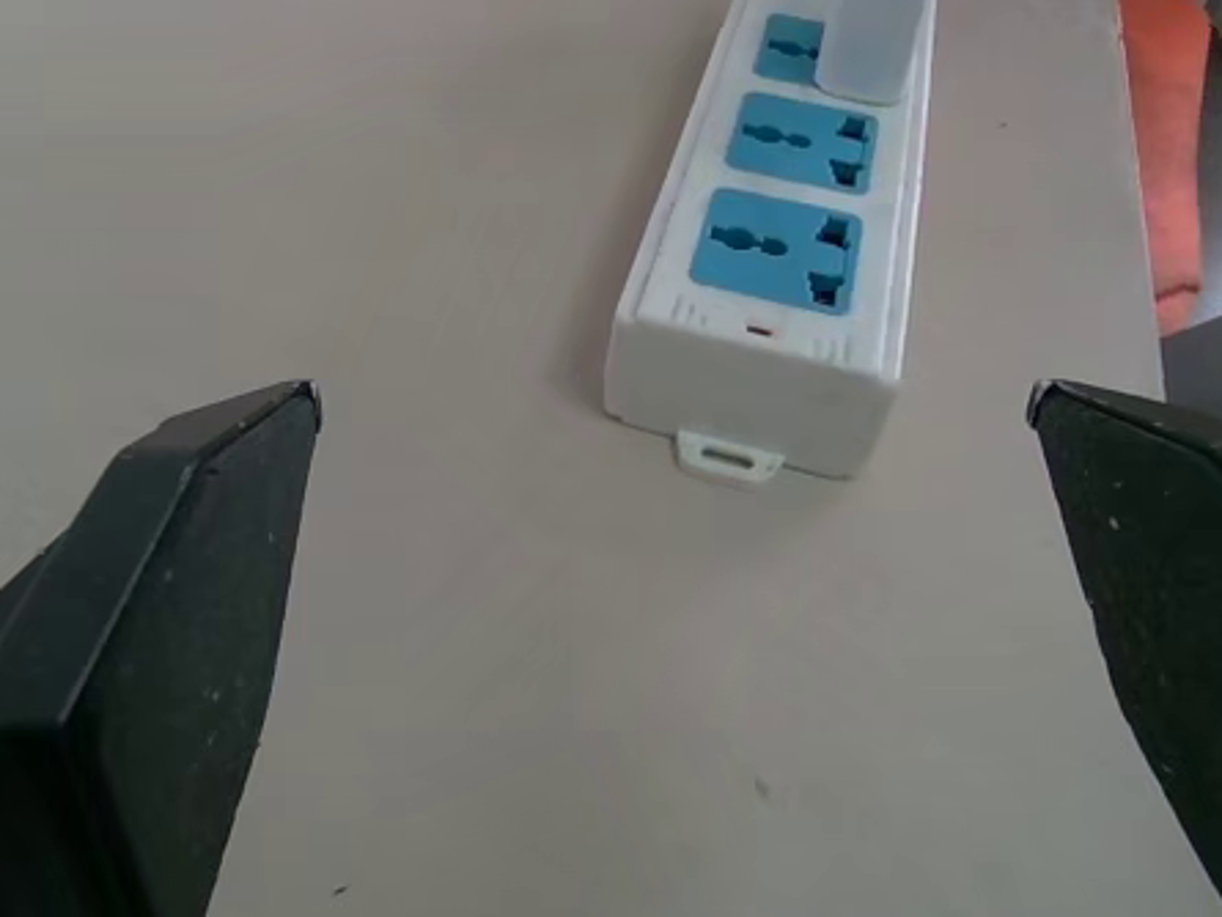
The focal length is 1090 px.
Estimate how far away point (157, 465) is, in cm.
7.6
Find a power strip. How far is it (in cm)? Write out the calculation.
Location: (756, 341)
Opposite edges: (664, 182), (913, 262)
Apparent span = √((913 − 664)² + (262 − 182)²) = 262 px
Actual span ≈ 5.3 cm
Depth = focal length × actual span / apparent span = 1090 × 5.3 / 262 = 22.0 cm
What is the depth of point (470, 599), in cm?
19.4
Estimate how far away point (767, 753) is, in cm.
17.7
